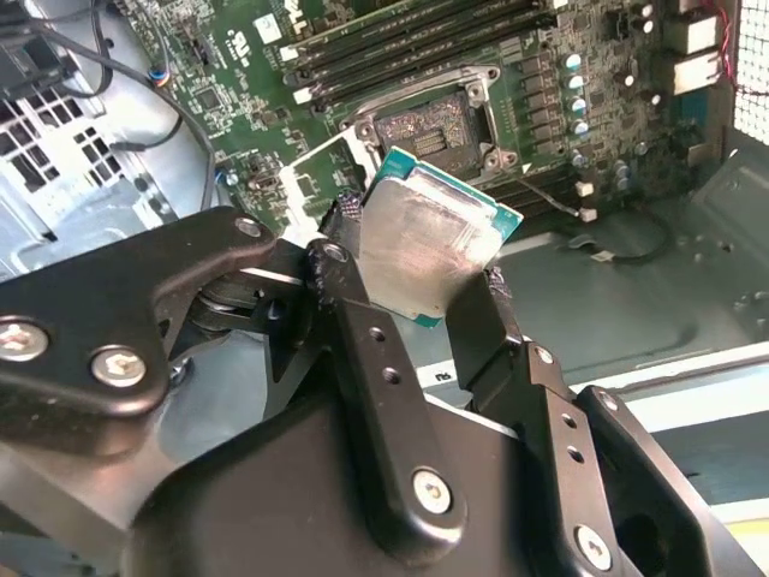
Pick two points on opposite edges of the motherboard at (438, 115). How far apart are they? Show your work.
Actual size ≈ 31.3 cm
Opposite edges: (195, 115), (702, 115)
Size in the image = 702 - 195 = 507 px
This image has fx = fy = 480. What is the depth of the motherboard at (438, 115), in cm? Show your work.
Distance from the camera = focal length × actual size / size in the image = 480 × 31.3 / 507 = 29.6 cm
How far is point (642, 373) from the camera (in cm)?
22.0
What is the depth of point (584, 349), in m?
0.258
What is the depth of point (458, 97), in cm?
28.9
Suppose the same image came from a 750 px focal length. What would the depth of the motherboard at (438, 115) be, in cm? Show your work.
Distance from the camera = focal length × actual size / size in the image = 750 × 31.3 / 507 = 46.3 cm
